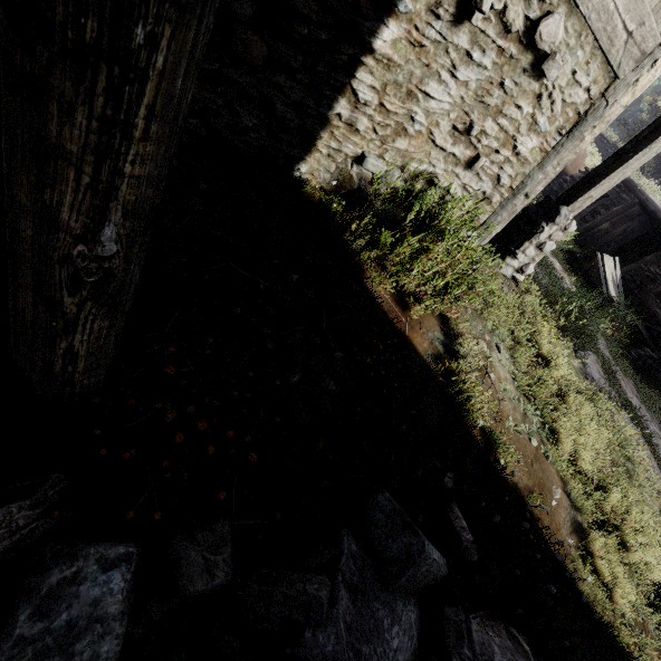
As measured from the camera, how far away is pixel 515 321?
5329 millimetres

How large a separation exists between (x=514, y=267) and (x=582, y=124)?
2320 millimetres

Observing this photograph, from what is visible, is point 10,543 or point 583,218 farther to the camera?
point 583,218

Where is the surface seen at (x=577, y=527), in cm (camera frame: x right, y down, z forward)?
(241, 191, 359)

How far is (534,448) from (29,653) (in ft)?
13.4

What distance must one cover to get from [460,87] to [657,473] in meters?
6.40

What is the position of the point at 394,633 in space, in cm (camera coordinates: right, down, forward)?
(31, 148, 178)

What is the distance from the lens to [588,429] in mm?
4623

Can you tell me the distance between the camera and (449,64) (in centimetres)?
332

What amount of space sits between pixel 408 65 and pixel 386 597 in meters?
4.02

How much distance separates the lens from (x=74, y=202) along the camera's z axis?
0.95m

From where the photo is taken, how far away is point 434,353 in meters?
3.58

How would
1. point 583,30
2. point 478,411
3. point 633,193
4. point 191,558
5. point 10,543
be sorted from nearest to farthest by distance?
1. point 10,543
2. point 191,558
3. point 478,411
4. point 583,30
5. point 633,193

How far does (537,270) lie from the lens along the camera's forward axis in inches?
299

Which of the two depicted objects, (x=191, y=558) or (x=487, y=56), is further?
(x=487, y=56)

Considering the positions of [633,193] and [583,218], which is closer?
[633,193]

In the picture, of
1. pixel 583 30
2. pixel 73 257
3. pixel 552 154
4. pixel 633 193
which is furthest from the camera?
pixel 633 193

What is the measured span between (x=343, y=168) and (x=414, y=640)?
12.5ft

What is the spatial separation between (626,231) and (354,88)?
15.7 m

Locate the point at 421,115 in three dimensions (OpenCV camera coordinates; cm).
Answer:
(93, -221, 365)

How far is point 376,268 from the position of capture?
3760mm

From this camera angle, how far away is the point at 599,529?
12.7 feet

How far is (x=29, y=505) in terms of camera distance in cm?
141
